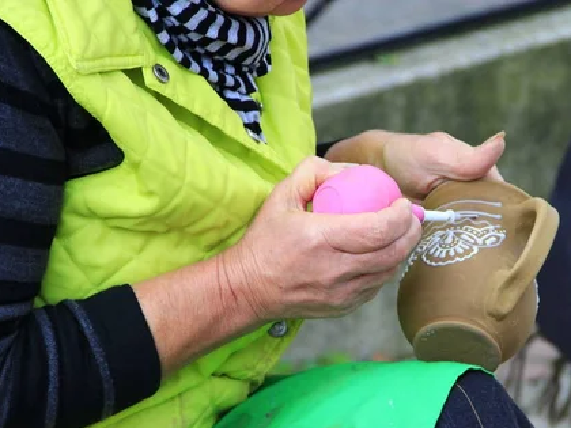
Input: Is the paint applicator nozzle more distant from the camera than 9.8 feet?
1: No
2: Yes
Output: 1
Input: Is the clay jug more distant from the camera than 10 feet?
1: No
2: Yes
Output: 1
Input: Is point (30, 74) more distant from the camera than 3 feet?
1: No
2: Yes
Output: 2
Input: Is point (193, 131) more distant from the camera than 2 feet?
1: No
2: Yes
Output: 2
Input: Is point (48, 241) more distant from the camera than 3 feet?
1: Yes
2: No
Output: 1
Input: Is point (532, 231) more distant from the camera than 2 feet?
1: Yes
2: No
Output: 1
Input: Work out how far point (30, 74) is from the paint applicator nozzle at (439, 215).
1: 1.0 feet
2: 2.1 feet
Output: 1
